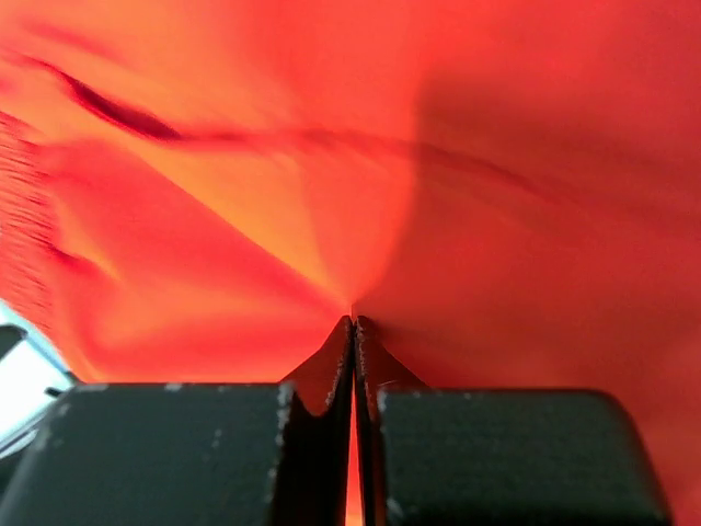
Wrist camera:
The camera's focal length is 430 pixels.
[request] Any idea how far point (318,56) is from point (512,155)?
A: 4.0 inches B: 6.7 inches C: 1.5 inches D: 2.4 inches
[reply] D
[request] How much larger is the depth of point (257,259) than that of point (571,290)?
A: 1.6 inches B: 3.1 inches
[reply] A
[request] From this vantage point, how far off is point (354,284)?
A: 10.5 inches B: 20.0 inches C: 5.5 inches D: 37.9 inches
[reply] C
[request] how far is point (571,290) from point (257,259) in real life
A: 2.7 inches B: 4.2 inches C: 1.7 inches
[reply] B
[request] What distance is point (377,31) from the camera at?
A: 4.3 inches B: 7.2 inches C: 12.1 inches
[reply] A
[request] Checking: how far is point (318,56) from my camera right now?
A: 4.7 inches B: 1.5 inches C: 8.3 inches D: 2.6 inches
[reply] A
